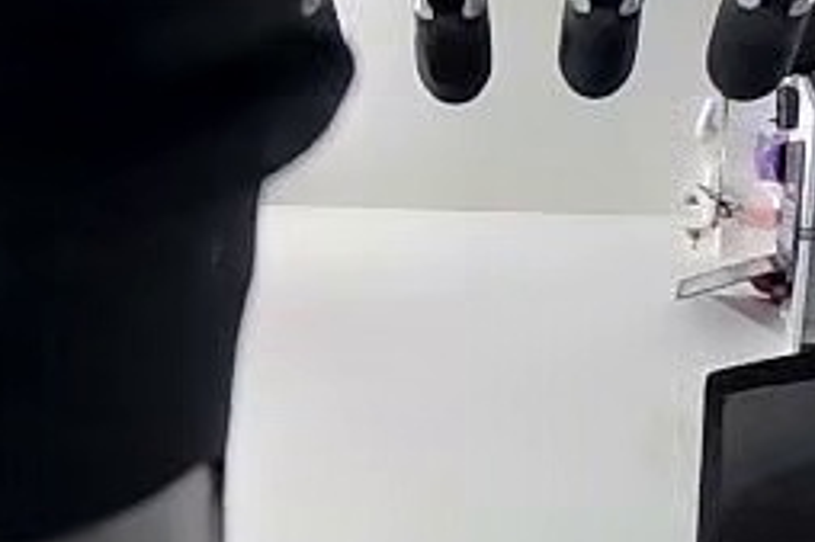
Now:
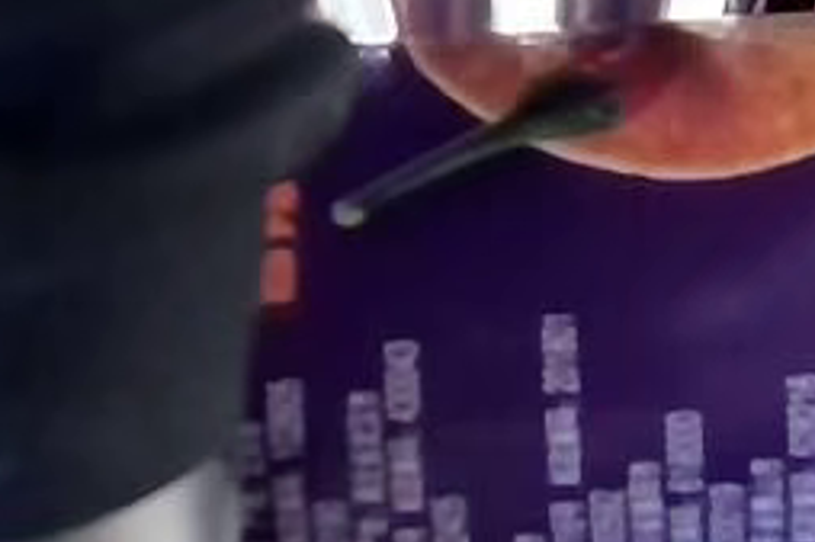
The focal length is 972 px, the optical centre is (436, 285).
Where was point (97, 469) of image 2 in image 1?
on the gripper
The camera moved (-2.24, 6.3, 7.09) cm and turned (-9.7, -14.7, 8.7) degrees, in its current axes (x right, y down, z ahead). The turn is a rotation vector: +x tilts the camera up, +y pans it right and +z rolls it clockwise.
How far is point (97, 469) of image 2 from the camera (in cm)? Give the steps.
Same point in image 1: it moves with the camera, so can't triangulate
Estimated depth: about 6.0 cm
